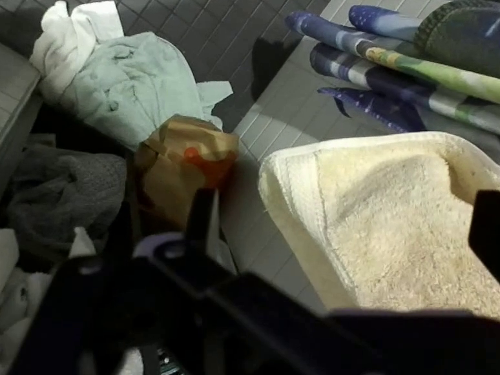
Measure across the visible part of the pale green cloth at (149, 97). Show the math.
Real size ≈ 24.4 cm
Edges: (120, 141), (180, 53)
Size in the image = √((180 − 120)² + (141 − 53)²) = 107 px
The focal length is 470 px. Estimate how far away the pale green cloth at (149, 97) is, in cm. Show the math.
Depth = focal length × real size ÷ size in the image = 470 × 24.4 ÷ 107 = 107.2 cm
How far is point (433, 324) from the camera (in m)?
0.094
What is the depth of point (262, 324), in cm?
8.4
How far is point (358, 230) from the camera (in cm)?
32.3
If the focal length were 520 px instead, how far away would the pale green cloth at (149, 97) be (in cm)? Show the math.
Depth = focal length × real size ÷ size in the image = 520 × 24.4 ÷ 107 = 118.6 cm
